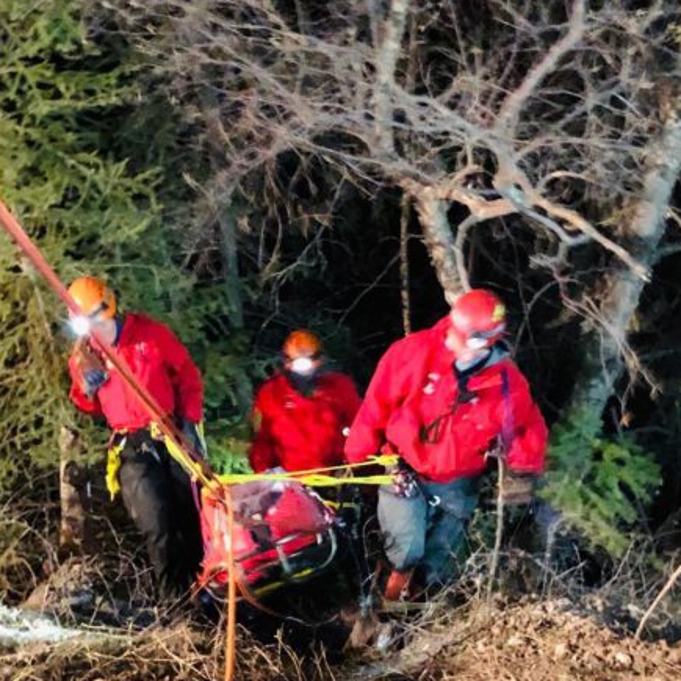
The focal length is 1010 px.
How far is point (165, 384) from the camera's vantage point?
236 inches

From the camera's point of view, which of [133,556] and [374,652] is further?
[133,556]

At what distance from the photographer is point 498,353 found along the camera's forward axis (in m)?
5.63

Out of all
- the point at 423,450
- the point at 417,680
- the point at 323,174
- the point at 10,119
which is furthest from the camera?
the point at 323,174

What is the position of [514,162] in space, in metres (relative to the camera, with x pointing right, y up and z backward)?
(1.03, 1.05, -6.19)

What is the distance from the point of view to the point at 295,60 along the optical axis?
6664 mm

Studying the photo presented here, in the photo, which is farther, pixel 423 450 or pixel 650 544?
pixel 650 544

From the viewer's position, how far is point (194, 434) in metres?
6.38

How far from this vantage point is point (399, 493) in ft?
19.4

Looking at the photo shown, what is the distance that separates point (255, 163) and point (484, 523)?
3.17m

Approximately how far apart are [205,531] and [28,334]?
227 centimetres

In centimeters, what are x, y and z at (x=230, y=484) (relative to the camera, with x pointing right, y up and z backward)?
(-62, -82, -568)

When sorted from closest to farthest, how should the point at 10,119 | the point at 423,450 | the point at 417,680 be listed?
the point at 417,680 < the point at 423,450 < the point at 10,119

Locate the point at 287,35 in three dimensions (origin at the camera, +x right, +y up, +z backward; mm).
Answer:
(-322, 1807, -6194)

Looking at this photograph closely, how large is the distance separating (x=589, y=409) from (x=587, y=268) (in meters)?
1.50

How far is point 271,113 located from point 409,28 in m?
1.24

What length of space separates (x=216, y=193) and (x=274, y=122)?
2.21 ft

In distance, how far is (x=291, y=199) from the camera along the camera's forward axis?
8.59m

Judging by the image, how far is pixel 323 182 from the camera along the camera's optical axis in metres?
9.07

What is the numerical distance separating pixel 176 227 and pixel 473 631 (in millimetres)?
3613

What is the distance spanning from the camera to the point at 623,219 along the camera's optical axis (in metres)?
7.48

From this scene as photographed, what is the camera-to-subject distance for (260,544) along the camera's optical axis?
18.1 feet

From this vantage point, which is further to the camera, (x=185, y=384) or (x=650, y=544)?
(x=650, y=544)
